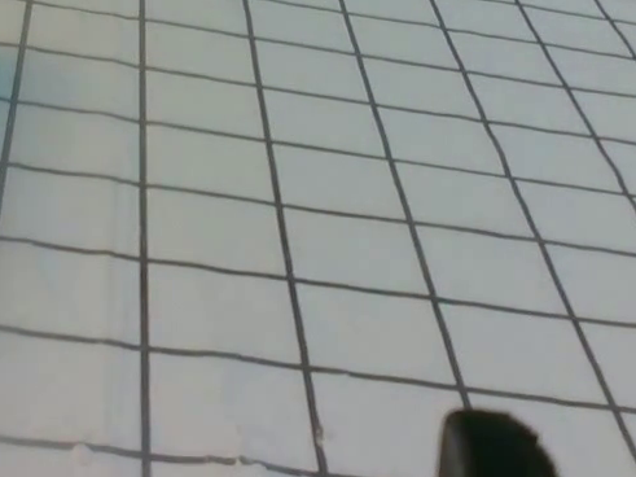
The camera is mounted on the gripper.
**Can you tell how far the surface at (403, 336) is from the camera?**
37.8 centimetres

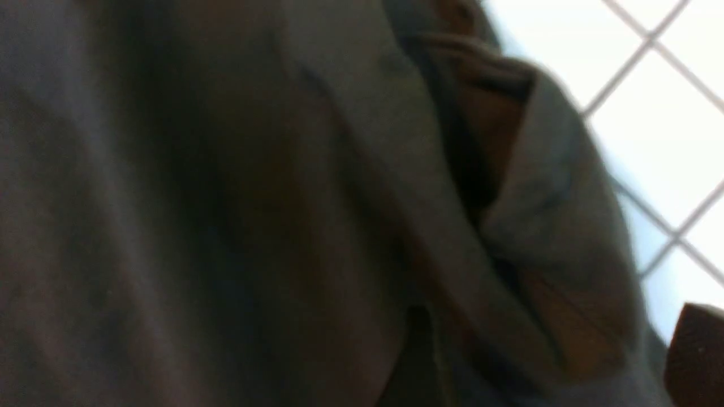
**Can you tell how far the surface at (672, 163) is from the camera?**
15.6 centimetres

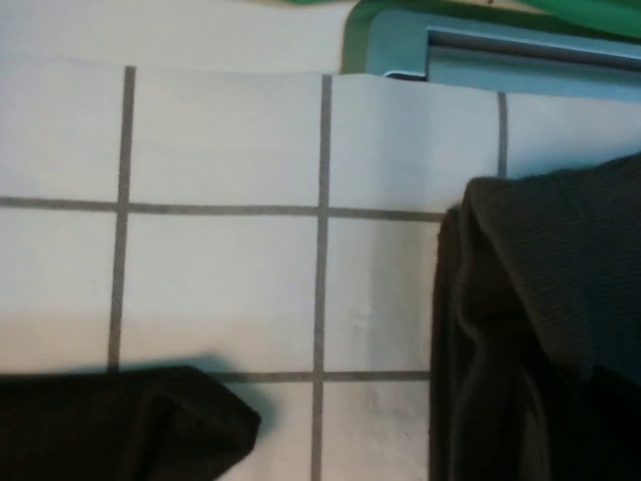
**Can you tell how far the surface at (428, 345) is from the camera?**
13.8 centimetres

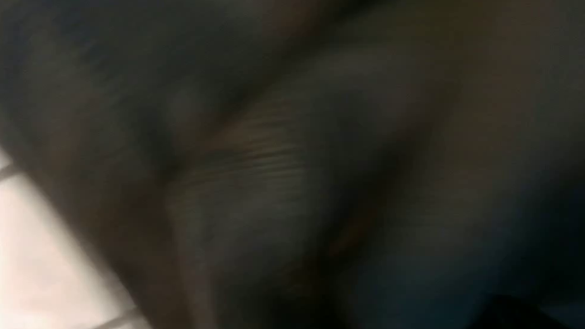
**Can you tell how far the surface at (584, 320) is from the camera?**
11.0 centimetres

